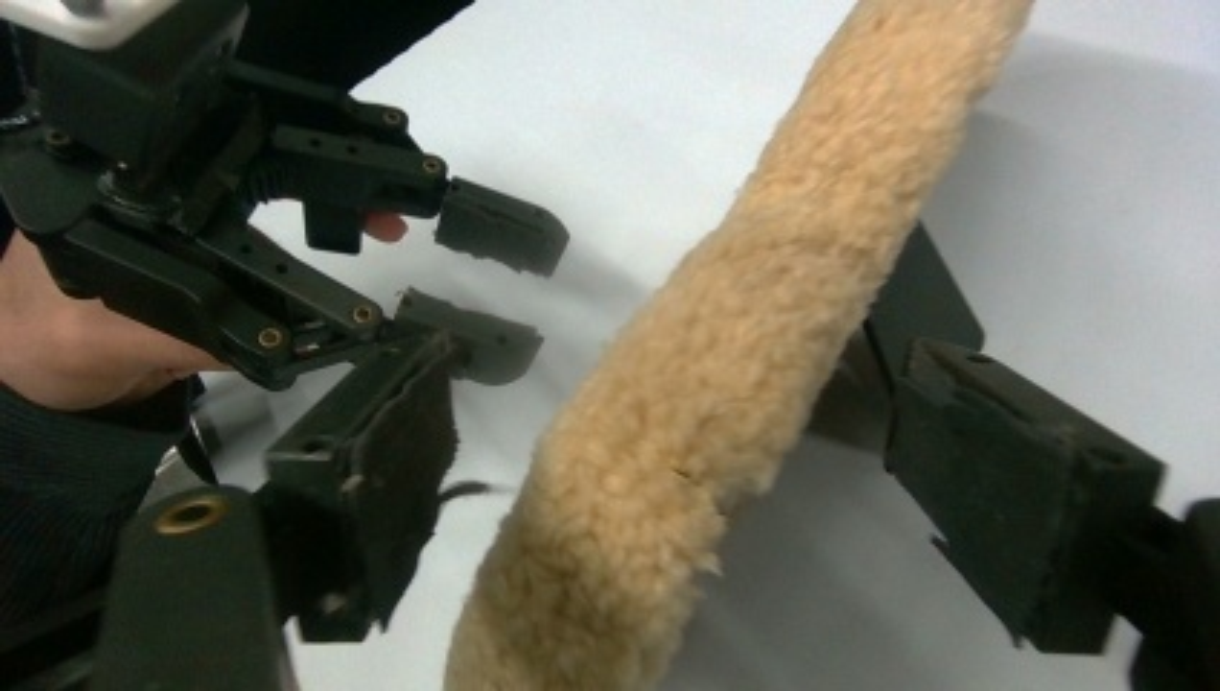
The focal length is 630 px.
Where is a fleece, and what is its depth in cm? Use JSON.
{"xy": [671, 436], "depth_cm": 8.4}
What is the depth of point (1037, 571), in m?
0.070
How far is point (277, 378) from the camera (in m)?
0.158
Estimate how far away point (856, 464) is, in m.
0.198
